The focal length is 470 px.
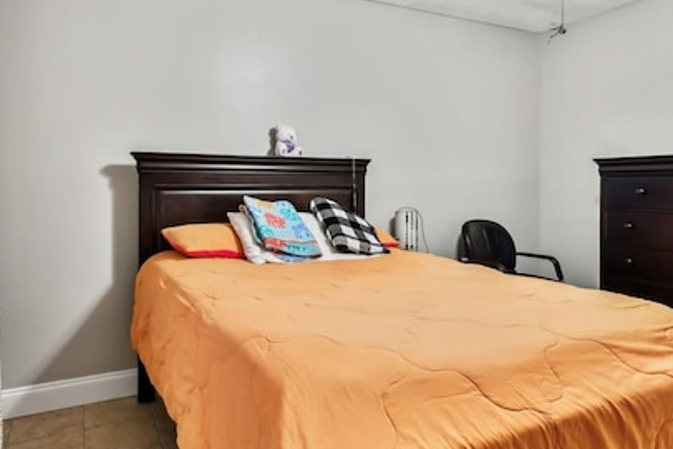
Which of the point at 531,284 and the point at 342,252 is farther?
the point at 342,252

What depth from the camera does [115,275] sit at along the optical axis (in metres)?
2.50

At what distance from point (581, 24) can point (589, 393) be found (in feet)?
11.7

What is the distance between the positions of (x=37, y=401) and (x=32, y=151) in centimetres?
127

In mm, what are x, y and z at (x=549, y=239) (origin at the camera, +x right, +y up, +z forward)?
(1769, -110, 4071)

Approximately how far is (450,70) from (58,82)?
2.72 metres

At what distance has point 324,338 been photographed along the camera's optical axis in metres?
1.19

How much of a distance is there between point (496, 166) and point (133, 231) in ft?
9.35

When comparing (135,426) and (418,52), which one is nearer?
(135,426)

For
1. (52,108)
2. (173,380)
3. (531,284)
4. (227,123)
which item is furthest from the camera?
(227,123)

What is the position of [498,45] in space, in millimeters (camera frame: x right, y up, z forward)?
(1312, 1475, 3824)

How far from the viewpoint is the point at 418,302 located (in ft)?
5.27

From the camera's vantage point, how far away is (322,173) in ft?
9.90

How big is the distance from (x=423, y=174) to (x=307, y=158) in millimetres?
1036

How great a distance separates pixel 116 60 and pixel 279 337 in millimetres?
2014

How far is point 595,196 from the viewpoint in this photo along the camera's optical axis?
3.70 meters

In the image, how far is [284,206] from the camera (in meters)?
2.62

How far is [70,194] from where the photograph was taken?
236 cm

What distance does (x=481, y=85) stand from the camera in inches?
149

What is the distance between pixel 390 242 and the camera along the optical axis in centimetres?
291

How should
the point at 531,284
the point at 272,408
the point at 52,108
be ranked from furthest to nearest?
the point at 52,108
the point at 531,284
the point at 272,408

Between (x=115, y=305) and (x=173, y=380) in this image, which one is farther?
(x=115, y=305)

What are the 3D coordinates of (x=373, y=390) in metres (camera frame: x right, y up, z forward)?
(0.07, -0.33, 0.97)
